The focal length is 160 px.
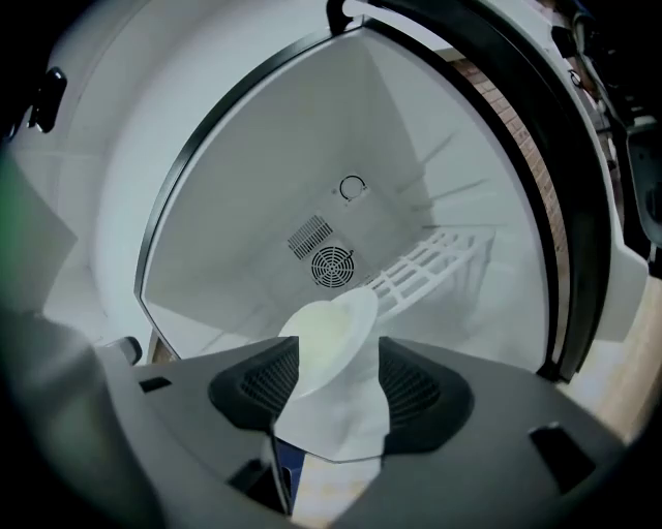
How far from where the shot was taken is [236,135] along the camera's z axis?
9.0 centimetres

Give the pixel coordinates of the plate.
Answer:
[329, 329]

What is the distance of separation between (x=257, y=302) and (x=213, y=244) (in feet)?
0.52

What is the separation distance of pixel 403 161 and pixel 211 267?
1.052ft

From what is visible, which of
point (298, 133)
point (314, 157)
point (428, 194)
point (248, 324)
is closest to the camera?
point (298, 133)

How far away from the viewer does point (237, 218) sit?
0.19 m

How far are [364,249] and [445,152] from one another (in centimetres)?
20.1

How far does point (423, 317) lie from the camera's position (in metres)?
0.26

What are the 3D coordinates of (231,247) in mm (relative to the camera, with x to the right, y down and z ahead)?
(-171, -29, 237)

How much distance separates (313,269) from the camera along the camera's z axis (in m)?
0.30

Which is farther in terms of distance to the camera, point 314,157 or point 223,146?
point 314,157

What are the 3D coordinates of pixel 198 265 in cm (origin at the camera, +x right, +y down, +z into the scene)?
(-20.1, 0.1, 19.2)

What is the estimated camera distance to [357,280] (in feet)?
0.96

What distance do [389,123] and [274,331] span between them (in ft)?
1.26

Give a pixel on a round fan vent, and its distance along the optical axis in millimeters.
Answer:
[332,268], 295 millimeters

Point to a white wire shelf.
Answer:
[435,262]

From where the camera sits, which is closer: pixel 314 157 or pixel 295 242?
pixel 314 157

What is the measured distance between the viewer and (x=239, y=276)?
0.30 m

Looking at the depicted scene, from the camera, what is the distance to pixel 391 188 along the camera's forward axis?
0.23 metres

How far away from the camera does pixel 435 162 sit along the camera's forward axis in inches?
4.44
